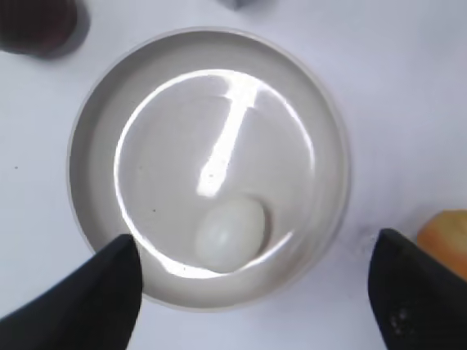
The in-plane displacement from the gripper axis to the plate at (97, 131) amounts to 5.0 inches left and 1.0 inches down.
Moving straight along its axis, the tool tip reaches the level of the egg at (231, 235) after 5.6 inches.
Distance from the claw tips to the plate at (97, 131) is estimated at 10.0 inches.
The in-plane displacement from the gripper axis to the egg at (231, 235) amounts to 0.6 inches left and 3.1 inches down.
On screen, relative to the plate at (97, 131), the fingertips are lower.
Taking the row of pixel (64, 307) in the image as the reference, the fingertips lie above it.
